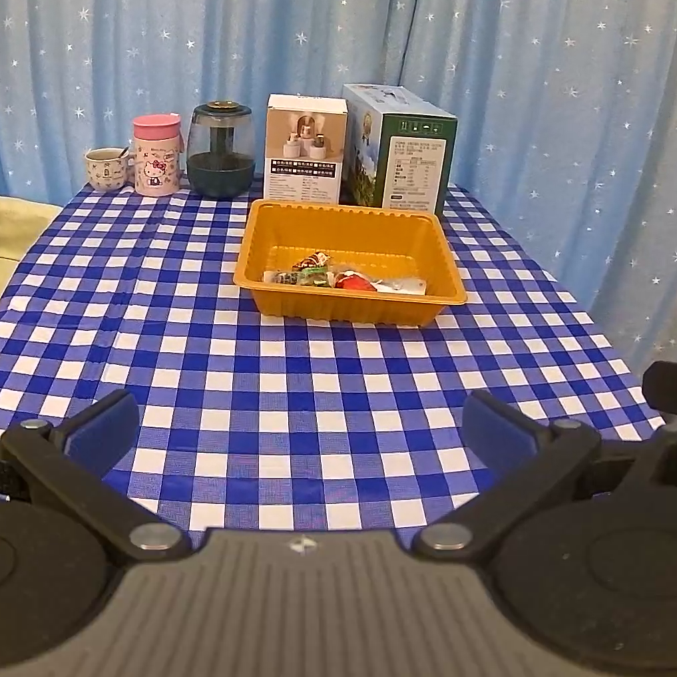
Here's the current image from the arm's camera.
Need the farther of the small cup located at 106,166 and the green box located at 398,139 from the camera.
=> the small cup
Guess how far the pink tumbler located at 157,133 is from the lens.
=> 83.7 cm
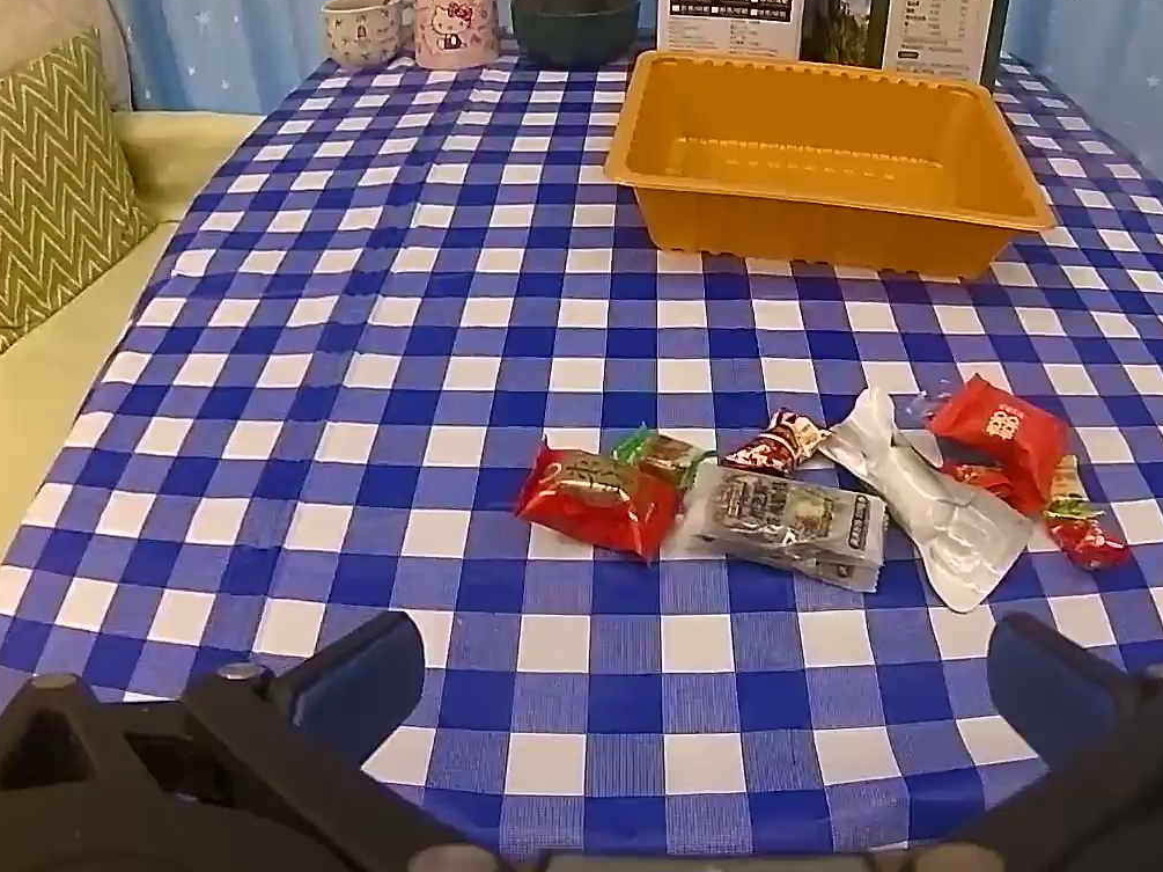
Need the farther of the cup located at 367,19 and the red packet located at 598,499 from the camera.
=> the cup
